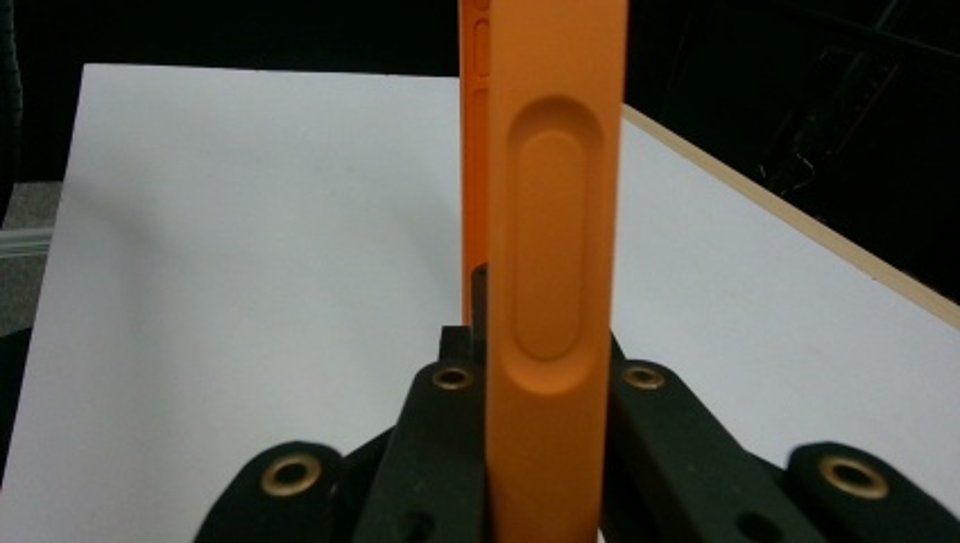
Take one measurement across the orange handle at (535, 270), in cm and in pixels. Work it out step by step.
True size ≈ 1.2 cm
Edge pixels: (490, 269), (610, 273)
Size in pixels = sqrt((610 - 490)^2 + (273 - 269)^2) = 120 px
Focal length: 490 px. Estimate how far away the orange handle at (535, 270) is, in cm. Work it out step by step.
Depth = focal length * true size / size in pixels = 490 * 1.2 / 120 = 4.9 cm
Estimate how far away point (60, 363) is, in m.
0.188
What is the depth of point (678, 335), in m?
0.271
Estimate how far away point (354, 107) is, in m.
0.435
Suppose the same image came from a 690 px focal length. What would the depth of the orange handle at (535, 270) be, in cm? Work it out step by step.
Depth = focal length * true size / size in pixels = 690 * 1.2 / 120 = 6.9 cm
